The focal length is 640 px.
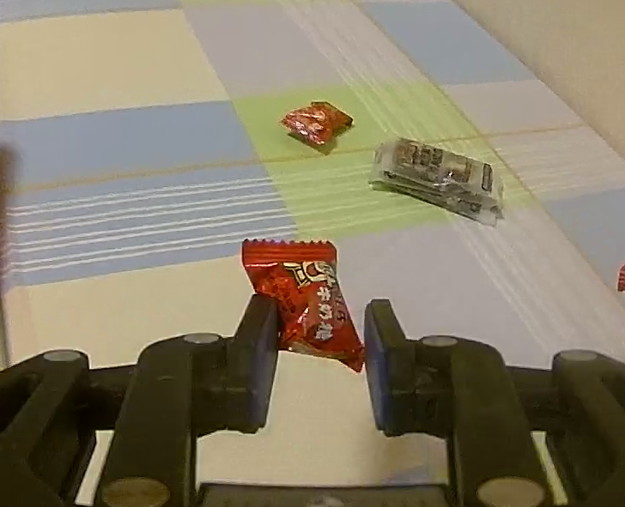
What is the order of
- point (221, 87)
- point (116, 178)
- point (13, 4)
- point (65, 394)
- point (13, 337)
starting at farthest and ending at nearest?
point (13, 4)
point (221, 87)
point (116, 178)
point (13, 337)
point (65, 394)

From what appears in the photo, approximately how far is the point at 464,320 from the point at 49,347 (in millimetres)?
222

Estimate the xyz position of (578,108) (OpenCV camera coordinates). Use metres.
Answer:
(0.239, -0.125, 0.530)

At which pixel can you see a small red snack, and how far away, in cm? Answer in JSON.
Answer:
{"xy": [316, 124], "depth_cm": 42.9}

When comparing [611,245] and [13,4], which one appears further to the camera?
[13,4]

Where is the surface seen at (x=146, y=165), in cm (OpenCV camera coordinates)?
(-10.6, -5.5, 39.7)

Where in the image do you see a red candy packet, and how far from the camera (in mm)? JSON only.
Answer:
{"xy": [305, 304], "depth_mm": 158}

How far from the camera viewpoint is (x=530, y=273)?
0.385m

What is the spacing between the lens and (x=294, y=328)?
15.4 cm

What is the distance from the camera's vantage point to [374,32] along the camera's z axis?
56.6 cm

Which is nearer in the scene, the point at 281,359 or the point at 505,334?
the point at 281,359

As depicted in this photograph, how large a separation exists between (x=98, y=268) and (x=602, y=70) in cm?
42.9

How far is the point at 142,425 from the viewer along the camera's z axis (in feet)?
0.259

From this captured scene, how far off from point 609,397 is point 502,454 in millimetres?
22

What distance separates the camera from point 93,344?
0.305 metres

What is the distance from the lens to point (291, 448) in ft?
0.938

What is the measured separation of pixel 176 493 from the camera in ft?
0.217

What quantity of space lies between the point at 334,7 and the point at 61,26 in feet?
0.850

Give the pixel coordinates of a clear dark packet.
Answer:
[436, 176]

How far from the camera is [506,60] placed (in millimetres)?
570
